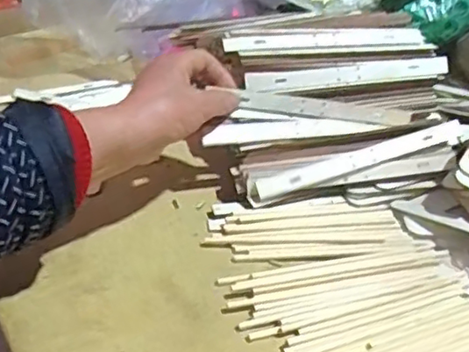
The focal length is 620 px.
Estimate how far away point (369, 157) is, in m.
0.551
